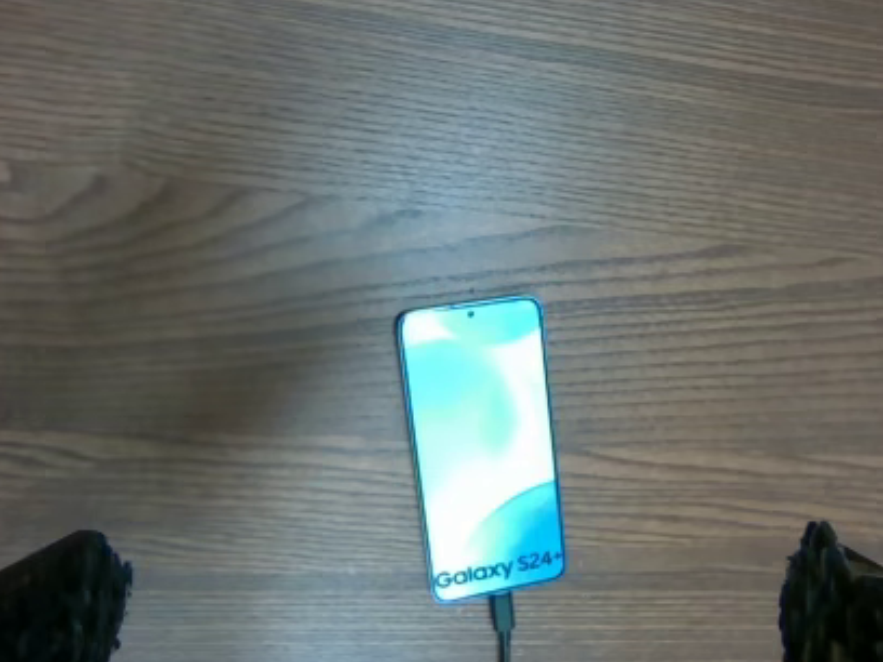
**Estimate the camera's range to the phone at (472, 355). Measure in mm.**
362 millimeters

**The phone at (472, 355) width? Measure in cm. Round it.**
7 centimeters

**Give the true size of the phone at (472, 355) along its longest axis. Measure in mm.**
157 millimeters

